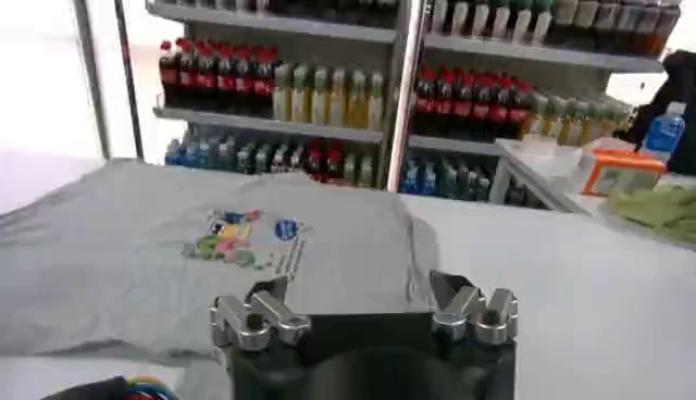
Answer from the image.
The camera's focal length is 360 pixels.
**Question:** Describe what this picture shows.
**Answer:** A robot gripper faces a white table with a grey printed shirt spread on it, with shelves of bottled drinks behind.

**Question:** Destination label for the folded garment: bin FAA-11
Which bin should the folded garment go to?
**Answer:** Bin FAA-11

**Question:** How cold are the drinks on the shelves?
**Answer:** The photo can't tell us how cold the drinks are.

**Question:** Find the distance between the shirt at (141, 250) and the camera. Give it in metres.
**Answer:** 0.438 m.

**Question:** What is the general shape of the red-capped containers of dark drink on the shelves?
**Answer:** They are roughly cylindrical, narrowing to a neck at the top.

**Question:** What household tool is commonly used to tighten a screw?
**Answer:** A screwdriver

